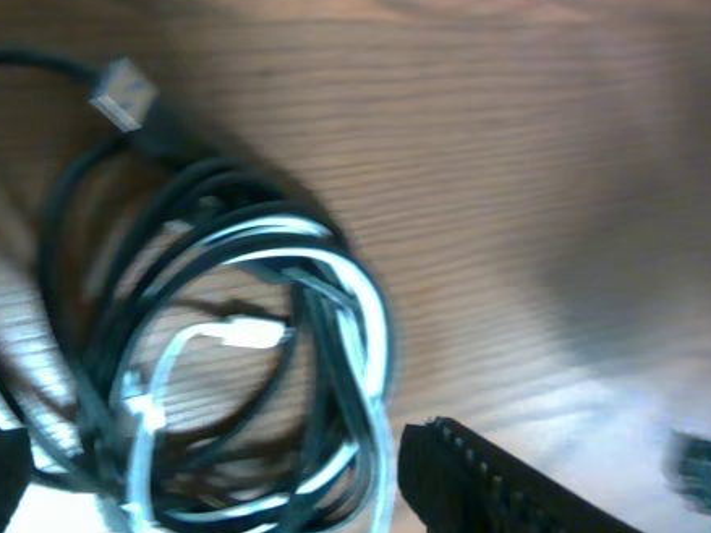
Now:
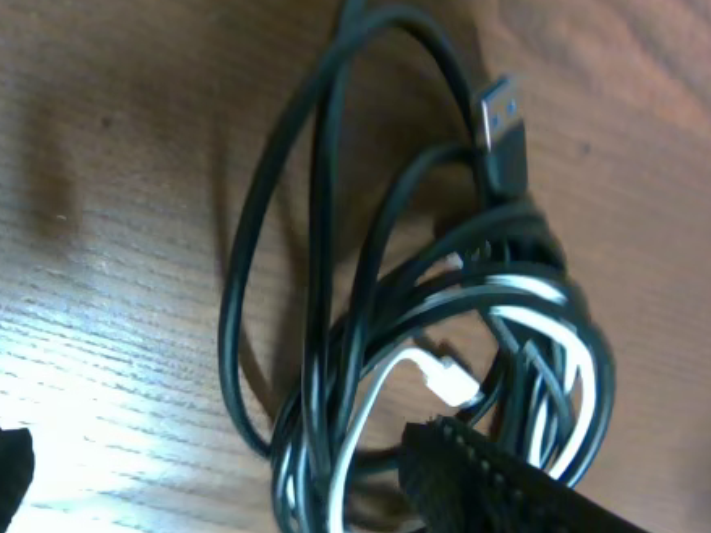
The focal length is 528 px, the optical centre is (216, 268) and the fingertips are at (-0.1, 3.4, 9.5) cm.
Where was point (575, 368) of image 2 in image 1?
[344, 273]
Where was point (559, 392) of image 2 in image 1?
[343, 296]
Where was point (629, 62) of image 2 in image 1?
out of view
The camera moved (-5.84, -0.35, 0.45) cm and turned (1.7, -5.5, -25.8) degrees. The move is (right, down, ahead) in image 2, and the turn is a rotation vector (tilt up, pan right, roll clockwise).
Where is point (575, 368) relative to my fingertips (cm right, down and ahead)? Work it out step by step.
Same point in image 1: (344, 273)
Lens distortion: small
With the camera's turn undone = (344, 273) rotated by (-1.7, 5.5, 25.8) degrees = (379, 357)
Shift in x = 379 - 575 = -196 px
Pixels from centre = 379 - 216 = 163 px
Depth = (focal length * move right - pixels from centre * move ahead) / shift = (528 * (-5.84) - 163 * 0.45) / (-196) = (-3083.52 - 73.35) / (-196) = -3156.87 / (-196) = 16.1 cm
Right of the camera ~ 11.1 cm
Down from the camera ~ 3.1 cm
From the fingertips = (right, down, depth) - fingertips = (11.1, 3.1, 16.1) - (-0.1, 3.4, 9.5) = (11.2, -0.3, 6.6) cm
Is that point where the fingertips would close? no
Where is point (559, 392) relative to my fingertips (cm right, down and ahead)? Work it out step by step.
Same point in image 1: (343, 296)
Lens distortion: small
With the camera's turn undone = (343, 296) rotated by (-1.7, 5.5, 25.8) degrees = (367, 378)
Shift in x = 367 - 559 = -192 px
Pixels from centre = 367 - 216 = 151 px
Depth = (focal length * move right - pixels from centre * move ahead) / shift = (528 * (-5.84) - 151 * 0.45) / (-192) = (-3083.52 - 67.95) / (-192) = -3151.47 / (-192) = 16.4 cm
Right of the camera ~ 10.8 cm
Down from the camera ~ 3.9 cm
From the fingertips = (right, down, depth) - fingertips = (10.8, 3.9, 16.4) - (-0.1, 3.4, 9.5) = (10.9, 0.5, 6.9) cm
Is that point where the fingertips would close? no
